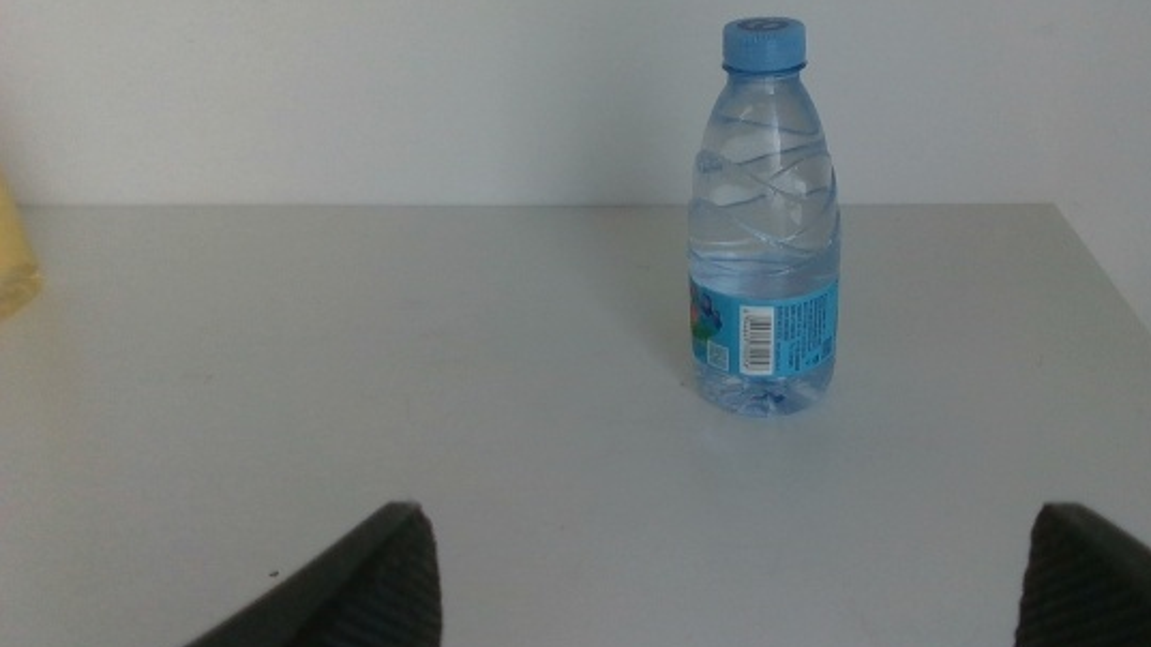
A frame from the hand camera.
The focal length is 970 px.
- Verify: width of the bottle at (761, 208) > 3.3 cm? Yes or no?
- yes
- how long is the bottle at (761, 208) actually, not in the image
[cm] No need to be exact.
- 16 cm
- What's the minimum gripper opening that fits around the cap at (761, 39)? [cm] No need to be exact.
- 3 cm
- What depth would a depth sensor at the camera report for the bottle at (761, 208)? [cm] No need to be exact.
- 37 cm
